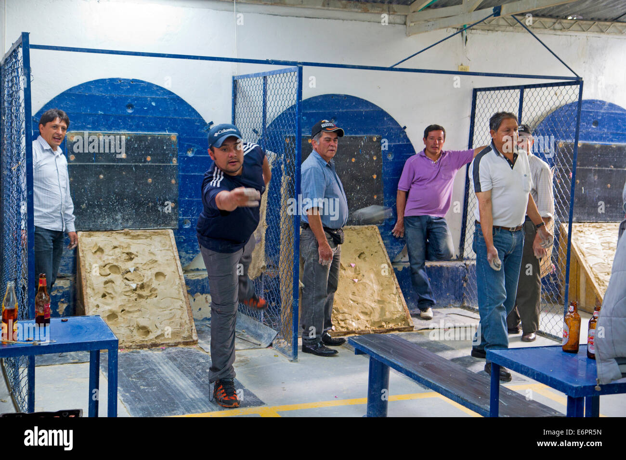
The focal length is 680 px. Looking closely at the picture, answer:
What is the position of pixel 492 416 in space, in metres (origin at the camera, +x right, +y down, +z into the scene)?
(0.96, 1.00, 3.63)

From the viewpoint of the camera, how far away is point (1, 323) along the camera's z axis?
385cm

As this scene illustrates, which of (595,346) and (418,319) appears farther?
(418,319)

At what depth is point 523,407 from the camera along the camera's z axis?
3803 millimetres

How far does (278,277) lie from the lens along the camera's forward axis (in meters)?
7.04

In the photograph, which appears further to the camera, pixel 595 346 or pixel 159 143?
pixel 159 143

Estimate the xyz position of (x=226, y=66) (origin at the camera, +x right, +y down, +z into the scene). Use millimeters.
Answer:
(-975, -1849, 7641)

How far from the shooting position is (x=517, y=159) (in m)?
5.66

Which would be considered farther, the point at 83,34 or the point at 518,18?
the point at 518,18

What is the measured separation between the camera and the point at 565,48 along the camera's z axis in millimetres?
9148

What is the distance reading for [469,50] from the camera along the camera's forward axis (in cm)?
872

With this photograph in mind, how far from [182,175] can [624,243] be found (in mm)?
5330

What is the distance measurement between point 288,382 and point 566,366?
2905 millimetres

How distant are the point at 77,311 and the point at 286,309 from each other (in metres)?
2.18

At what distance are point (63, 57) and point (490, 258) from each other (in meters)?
4.71

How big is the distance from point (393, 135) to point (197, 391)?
4269 mm

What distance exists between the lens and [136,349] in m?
6.57

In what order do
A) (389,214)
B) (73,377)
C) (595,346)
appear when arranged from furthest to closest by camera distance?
(389,214) > (73,377) > (595,346)

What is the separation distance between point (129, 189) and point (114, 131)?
627mm

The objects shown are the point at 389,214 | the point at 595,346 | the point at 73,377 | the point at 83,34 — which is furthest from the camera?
the point at 389,214

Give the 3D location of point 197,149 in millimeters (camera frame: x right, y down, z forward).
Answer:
(-1292, -900, 7559)

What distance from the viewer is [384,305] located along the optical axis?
7750 millimetres

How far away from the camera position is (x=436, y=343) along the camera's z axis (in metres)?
7.12
